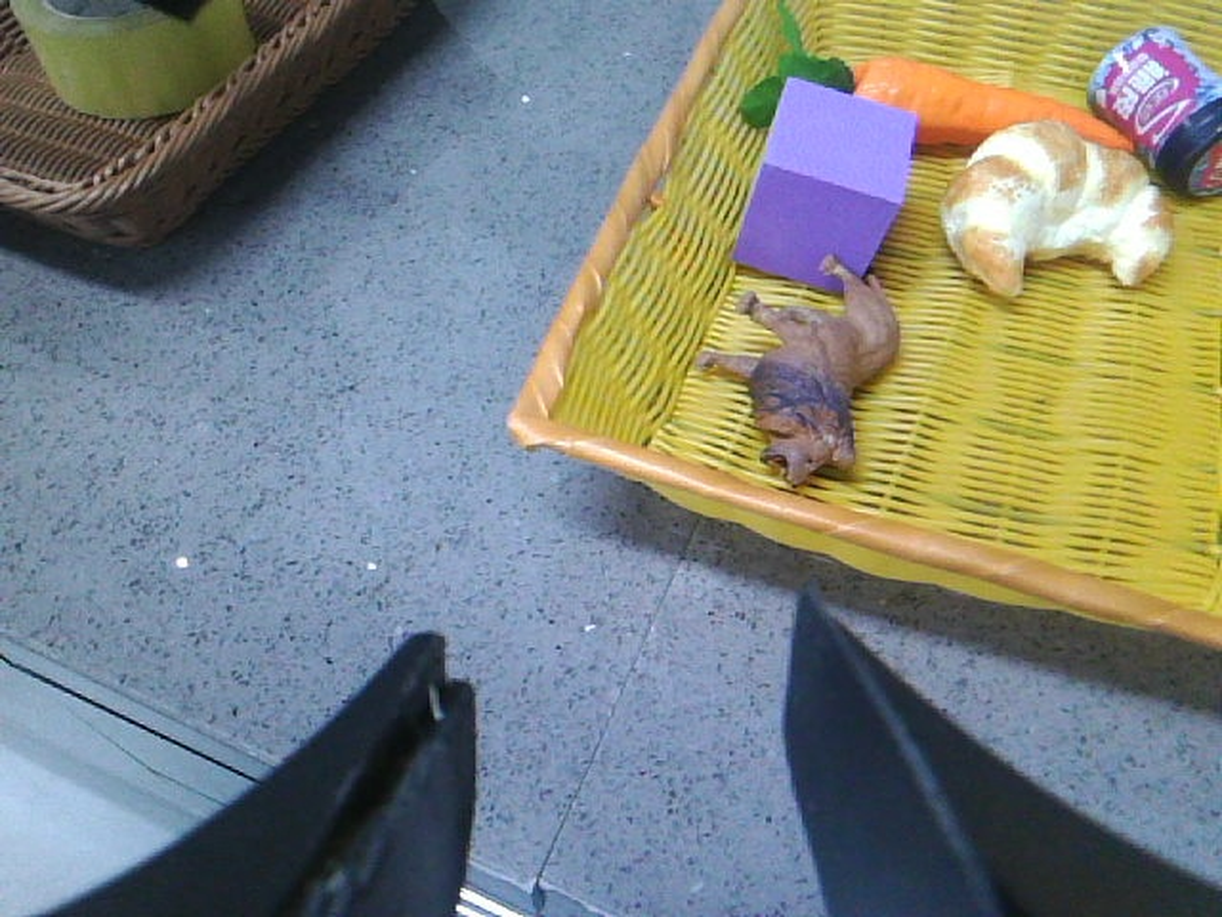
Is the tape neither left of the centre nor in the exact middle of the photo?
No.
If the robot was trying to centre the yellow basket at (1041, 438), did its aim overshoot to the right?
No.
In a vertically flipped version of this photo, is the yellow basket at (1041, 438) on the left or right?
Right.
